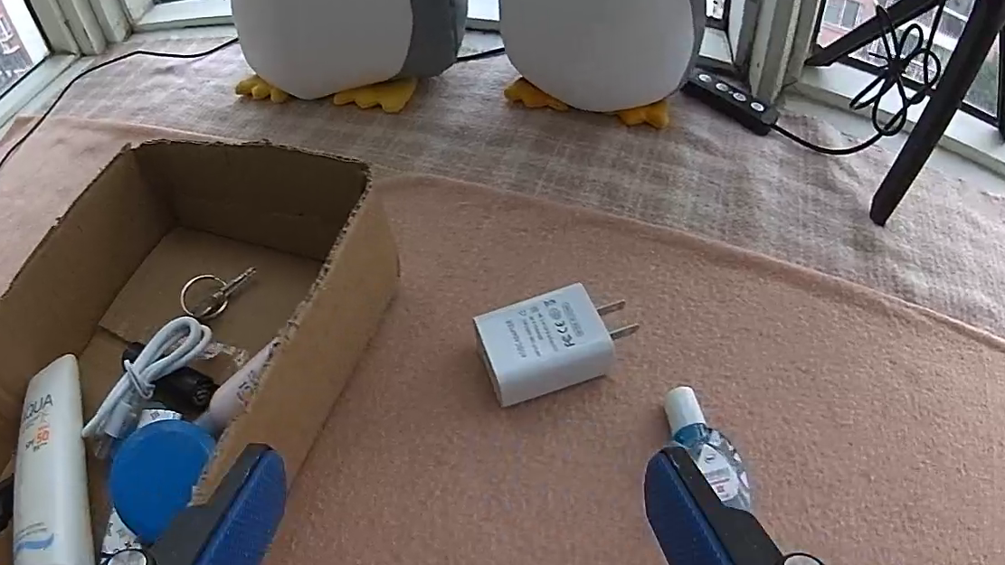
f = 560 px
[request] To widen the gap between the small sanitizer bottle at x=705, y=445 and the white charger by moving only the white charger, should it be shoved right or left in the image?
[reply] left
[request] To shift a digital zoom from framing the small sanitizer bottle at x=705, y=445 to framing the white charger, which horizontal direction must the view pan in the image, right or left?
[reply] left
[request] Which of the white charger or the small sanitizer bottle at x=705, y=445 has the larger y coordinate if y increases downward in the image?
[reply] the small sanitizer bottle
